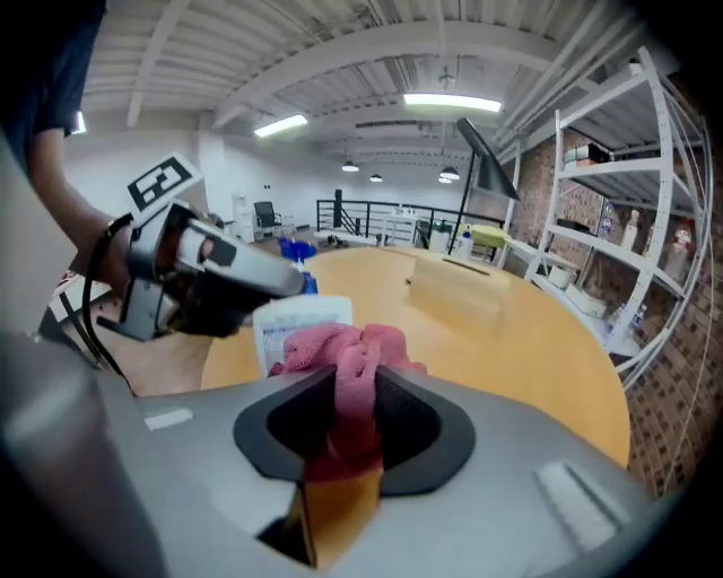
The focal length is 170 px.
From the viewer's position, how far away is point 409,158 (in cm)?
440.0

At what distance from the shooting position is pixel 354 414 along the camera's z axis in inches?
3.61

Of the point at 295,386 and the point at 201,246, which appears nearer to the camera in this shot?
the point at 295,386

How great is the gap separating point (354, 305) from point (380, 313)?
6.0 centimetres

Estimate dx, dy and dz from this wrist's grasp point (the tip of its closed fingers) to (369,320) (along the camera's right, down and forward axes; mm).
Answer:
(28, 17, 214)

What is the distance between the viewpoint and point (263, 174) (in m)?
3.22

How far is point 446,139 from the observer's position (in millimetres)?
2872

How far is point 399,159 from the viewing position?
451.1cm

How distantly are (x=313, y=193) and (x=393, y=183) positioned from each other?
8.247 feet

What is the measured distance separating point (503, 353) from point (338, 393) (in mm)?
303

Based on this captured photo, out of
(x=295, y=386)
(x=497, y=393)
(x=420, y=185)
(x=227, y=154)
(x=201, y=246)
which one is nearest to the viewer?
(x=295, y=386)

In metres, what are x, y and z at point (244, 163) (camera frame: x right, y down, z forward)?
(-2.400, -2.521, 2.737)

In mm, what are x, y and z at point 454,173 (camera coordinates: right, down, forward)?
(2191, -2525, 3219)

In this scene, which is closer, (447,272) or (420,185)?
(447,272)

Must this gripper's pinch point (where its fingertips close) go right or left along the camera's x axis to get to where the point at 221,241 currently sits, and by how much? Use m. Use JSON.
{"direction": "left", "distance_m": 0.087}

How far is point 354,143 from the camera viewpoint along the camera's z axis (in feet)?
12.76

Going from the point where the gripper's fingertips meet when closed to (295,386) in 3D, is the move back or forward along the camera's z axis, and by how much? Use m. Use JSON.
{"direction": "back", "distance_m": 0.035}

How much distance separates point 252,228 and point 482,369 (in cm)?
417.6

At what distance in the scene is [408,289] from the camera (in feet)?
1.42

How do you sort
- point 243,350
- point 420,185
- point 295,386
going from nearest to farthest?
point 295,386 → point 243,350 → point 420,185

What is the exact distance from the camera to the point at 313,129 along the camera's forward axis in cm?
304.9

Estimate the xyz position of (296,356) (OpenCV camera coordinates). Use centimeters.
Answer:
(-4.2, 5.0, 10.7)

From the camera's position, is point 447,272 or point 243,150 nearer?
point 447,272

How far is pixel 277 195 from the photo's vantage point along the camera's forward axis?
3.70 m

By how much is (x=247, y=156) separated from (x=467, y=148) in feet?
16.34

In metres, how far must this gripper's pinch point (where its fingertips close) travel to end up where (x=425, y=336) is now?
0.22

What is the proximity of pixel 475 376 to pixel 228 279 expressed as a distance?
1.011ft
